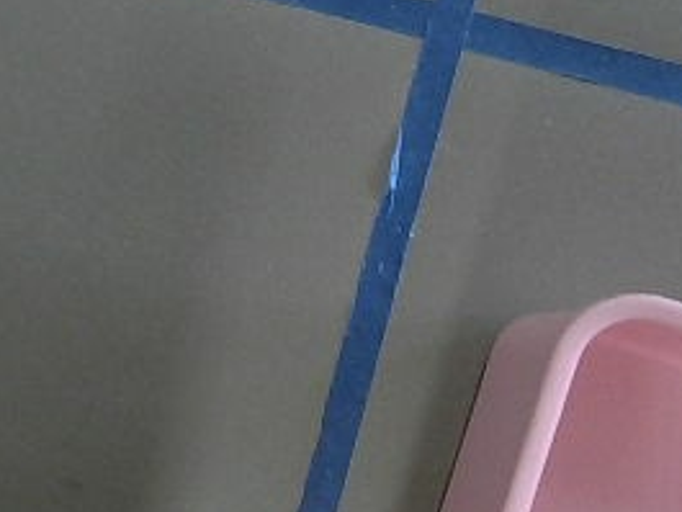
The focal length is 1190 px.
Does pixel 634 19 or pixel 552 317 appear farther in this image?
pixel 634 19

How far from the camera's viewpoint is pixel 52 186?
30.2 cm

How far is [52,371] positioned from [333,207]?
0.275 ft

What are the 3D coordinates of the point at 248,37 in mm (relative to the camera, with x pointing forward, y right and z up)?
(303, -24, 56)

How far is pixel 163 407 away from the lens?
0.305 meters

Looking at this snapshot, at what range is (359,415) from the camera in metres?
0.307

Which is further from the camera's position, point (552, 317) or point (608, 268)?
point (608, 268)

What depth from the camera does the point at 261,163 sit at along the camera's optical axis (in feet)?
0.997

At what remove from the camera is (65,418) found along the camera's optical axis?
304 mm

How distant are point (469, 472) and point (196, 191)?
9.8 cm

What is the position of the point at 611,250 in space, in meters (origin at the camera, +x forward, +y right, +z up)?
(0.308, 0.069, 0.001)

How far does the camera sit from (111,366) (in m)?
0.304

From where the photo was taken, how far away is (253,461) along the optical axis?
306 mm

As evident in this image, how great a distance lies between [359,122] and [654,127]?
0.246 ft

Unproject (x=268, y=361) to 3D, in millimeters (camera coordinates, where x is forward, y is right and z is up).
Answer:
(305, -19, -27)

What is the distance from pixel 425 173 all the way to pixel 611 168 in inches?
1.85

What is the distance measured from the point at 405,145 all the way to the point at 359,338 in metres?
0.051

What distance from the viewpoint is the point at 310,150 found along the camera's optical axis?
0.998ft

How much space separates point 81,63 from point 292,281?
0.078 m

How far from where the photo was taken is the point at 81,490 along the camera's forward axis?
0.305 metres
